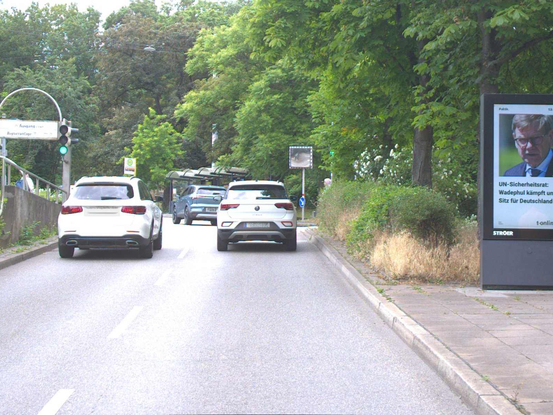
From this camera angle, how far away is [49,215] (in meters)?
27.1

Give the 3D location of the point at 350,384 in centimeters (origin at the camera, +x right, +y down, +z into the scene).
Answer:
(58, 137, 928)

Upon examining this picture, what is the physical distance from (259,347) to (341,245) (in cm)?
1479

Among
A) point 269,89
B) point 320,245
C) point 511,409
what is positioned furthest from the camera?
point 269,89

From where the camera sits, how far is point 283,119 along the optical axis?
54647mm

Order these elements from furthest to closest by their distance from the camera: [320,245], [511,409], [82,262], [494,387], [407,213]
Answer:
[320,245], [82,262], [407,213], [494,387], [511,409]

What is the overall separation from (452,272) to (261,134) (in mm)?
41612

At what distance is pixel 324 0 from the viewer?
917 inches

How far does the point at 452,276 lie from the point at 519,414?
374 inches

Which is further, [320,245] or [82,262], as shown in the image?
[320,245]

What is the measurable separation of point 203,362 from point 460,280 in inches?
276

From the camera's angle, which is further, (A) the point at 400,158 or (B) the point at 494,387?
(A) the point at 400,158

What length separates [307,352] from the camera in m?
11.1

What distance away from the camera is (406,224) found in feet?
63.5

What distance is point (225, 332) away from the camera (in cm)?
1254

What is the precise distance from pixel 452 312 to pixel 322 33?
14866 mm

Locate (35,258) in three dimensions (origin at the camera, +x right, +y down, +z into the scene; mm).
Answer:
(-4638, 977, 22708)

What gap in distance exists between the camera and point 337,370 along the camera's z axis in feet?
33.3

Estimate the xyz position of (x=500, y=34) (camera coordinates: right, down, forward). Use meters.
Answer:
(3.13, -2.40, 16.56)

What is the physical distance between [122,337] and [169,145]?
217 ft

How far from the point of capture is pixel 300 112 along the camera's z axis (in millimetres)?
57336

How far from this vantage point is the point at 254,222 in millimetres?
25081

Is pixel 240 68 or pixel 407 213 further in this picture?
pixel 240 68
